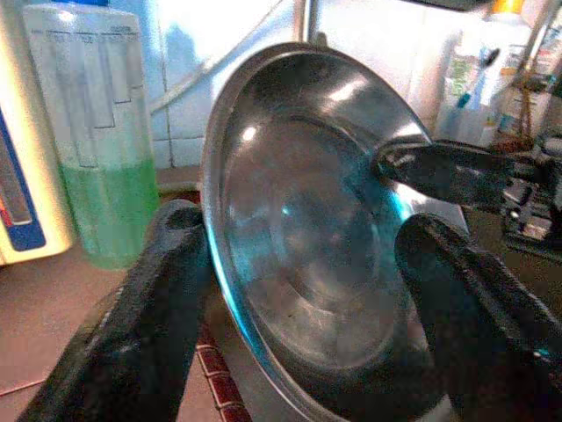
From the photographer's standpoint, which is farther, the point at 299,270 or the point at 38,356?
the point at 38,356

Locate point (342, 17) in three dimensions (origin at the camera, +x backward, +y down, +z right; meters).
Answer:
(-0.473, -0.258, 0.077)

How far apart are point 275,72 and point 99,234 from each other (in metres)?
0.181

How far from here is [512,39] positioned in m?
0.525

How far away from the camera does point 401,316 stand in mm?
169

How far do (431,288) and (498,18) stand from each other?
0.600 meters

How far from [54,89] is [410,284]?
0.211 meters

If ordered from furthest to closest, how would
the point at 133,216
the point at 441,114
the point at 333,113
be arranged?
the point at 441,114 > the point at 133,216 > the point at 333,113

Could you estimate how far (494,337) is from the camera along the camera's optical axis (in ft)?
0.207

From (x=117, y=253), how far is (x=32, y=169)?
0.267 ft

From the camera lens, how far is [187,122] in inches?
17.06

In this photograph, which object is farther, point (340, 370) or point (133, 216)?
point (133, 216)

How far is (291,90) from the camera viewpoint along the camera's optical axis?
166 mm

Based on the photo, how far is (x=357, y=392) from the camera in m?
0.134

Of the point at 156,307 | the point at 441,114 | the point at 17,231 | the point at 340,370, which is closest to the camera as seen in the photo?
the point at 156,307

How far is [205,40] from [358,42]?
0.225m

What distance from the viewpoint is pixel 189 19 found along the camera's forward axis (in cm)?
38.4

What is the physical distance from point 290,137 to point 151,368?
126mm

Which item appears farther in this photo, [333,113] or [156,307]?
[333,113]

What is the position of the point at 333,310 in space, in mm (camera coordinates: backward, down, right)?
(-157, 44, 21)

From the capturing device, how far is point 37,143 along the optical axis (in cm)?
21.3

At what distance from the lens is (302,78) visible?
0.167 m

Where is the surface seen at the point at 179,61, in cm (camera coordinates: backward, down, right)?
(-39.8, -16.7, -11.9)
